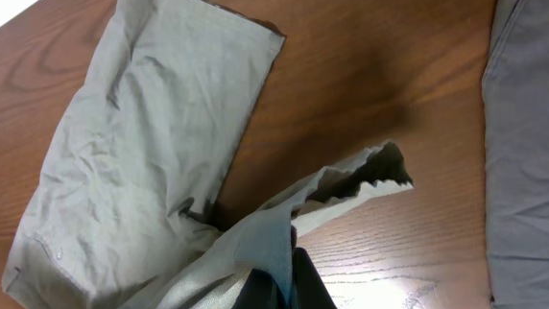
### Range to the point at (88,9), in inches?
Close to 18.5 in.

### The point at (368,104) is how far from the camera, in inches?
13.0 in from the camera.

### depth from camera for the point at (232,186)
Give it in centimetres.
It's 38.8 cm away.

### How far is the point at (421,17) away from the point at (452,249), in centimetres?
Just about 23.5 cm.

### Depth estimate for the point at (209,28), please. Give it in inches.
It's 15.6 in away.

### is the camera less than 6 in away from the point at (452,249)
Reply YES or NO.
NO.

